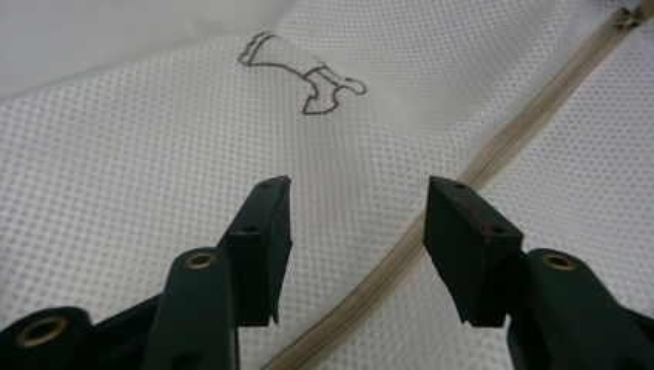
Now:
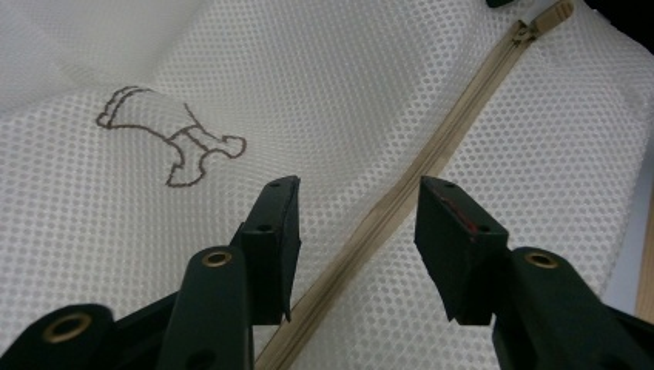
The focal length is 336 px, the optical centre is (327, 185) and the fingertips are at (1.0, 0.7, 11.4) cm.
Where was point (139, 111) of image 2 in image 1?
[277, 52]
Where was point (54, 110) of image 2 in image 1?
[209, 47]
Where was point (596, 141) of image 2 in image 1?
out of view
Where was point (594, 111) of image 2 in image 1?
out of view
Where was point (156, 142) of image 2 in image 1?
[293, 78]
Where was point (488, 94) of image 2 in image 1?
[592, 66]
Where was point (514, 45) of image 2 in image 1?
[616, 29]
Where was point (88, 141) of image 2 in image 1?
[233, 75]
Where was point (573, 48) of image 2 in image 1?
out of view
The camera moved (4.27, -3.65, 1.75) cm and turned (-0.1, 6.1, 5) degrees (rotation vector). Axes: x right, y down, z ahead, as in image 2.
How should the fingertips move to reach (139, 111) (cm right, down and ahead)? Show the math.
Match in image 1: (277, 52)
Lens distortion: small
Without the rotation = (277, 52) rotated by (0.1, -6.1, -5) degrees = (228, 55)
Shift in x = 228 - 139 = 89 px
Pixels from centre = 228 - 327 = -99 px
Depth = (focal length × move right - pixels from centre × move ahead) / shift = (336 × 4.27 - (-99) × 1.75) / 89 = (1434.72 - (-173.25)) / 89 = 1607.97 / 89 = 18.1 cm
Right of the camera = (x - centre x) × depth / focal length = (139 - 327) × 18.1 / 336 = -10.1 cm
Down from the camera = (y - centre y) × depth / focal length = (111 - 185) × 18.1 / 336 = -4.0 cm
From the fingertips = (right, down, depth) - fingertips = (-10.1, -4.0, 18.1) - (1.0, 0.7, 11.4) = (-11.1, -4.7, 6.7) cm
Is that point where the fingertips would close? no
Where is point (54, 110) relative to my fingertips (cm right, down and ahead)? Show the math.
Match in image 1: (209, 47)
Lens distortion: small
Without the rotation = (209, 47) rotated by (0.1, -6.1, -5) degrees = (155, 53)
Shift in x = 155 - 54 = 101 px
Pixels from centre = 155 - 327 = -172 px
Depth = (focal length × move right - pixels from centre × move ahead) / shift = (336 × 4.27 - (-172) × 1.75) / 101 = (1434.72 - (-301)) / 101 = 1735.72 / 101 = 17.2 cm
Right of the camera = (x - centre x) × depth / focal length = (54 - 327) × 17.2 / 336 = -14.0 cm
Down from the camera = (y - centre y) × depth / focal length = (110 - 185) × 17.2 / 336 = -3.8 cm
From the fingertips = (right, down, depth) - fingertips = (-14.0, -3.8, 17.2) - (1.0, 0.7, 11.4) = (-15.0, -4.5, 5.8) cm
Is that point where the fingertips would close? no
